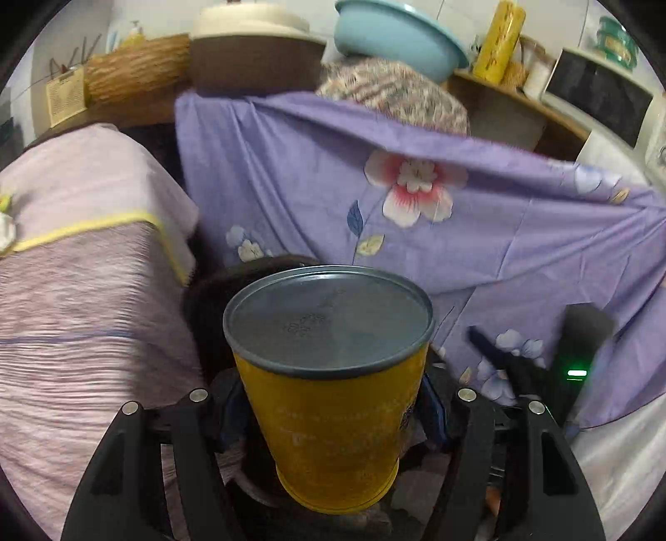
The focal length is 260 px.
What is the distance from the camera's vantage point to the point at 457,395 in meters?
0.076

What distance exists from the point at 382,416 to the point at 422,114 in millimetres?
500

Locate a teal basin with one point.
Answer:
(395, 33)

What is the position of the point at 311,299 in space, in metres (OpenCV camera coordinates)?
(-0.009, 0.007, 0.094)

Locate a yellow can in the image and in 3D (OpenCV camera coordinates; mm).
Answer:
(333,425), at (0, 43, 67)

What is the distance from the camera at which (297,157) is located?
0.382 m

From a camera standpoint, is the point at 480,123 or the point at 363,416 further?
the point at 480,123

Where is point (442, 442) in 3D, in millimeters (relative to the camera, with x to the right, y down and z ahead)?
(35, 52, 64)

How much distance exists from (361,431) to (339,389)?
22 millimetres

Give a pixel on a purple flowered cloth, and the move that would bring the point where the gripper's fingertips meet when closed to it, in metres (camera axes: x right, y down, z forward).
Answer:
(416,232), offset (0.129, -0.107, 0.251)

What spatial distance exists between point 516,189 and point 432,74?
34.9 centimetres

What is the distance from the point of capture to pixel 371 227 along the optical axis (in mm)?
408

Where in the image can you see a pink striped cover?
(83, 291)

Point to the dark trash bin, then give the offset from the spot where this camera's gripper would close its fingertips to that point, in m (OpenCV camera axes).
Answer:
[204,308], offset (-0.167, 0.003, 0.168)

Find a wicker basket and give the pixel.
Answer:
(133,66)

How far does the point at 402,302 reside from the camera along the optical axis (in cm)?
8.8

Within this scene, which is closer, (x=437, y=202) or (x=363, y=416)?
(x=363, y=416)

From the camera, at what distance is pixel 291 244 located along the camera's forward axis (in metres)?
0.458

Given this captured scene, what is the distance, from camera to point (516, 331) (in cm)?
36.0

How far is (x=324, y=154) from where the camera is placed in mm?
381

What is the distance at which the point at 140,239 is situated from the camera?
0.124 meters

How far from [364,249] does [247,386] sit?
0.361m

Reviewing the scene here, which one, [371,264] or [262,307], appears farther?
[371,264]
